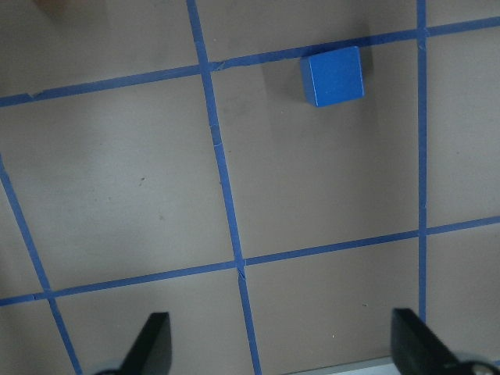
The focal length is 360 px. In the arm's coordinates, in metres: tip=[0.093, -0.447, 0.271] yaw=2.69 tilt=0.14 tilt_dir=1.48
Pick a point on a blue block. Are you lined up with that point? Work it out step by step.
Blue block: at (332, 76)
Going straight down, the gripper lands at: (249, 179)
Offset right in the picture ≈ 0.081 m
Offset up in the picture ≈ 0.113 m
Picture right, in the arm's axes = (cos(yaw), sin(yaw)) = (cos(2.69), sin(2.69)) = (-0.900, 0.436)
Picture up, in the arm's axes = (-sin(yaw), cos(yaw)) = (-0.436, -0.900)
Move = offset right × picture right + offset up × picture up = 0.081 × (-0.900, 0.436) + 0.113 × (-0.436, -0.900) = (-0.122, -0.066) m
Target = tip + move = (0.093, -0.447) + (-0.122, -0.066) = (-0.029, -0.513) m
Distance to move = √((-0.122)² + (-0.066)²) = 0.139 m
Lined up (within 0.02 m)? 0.139 ≥ 0.02, so no
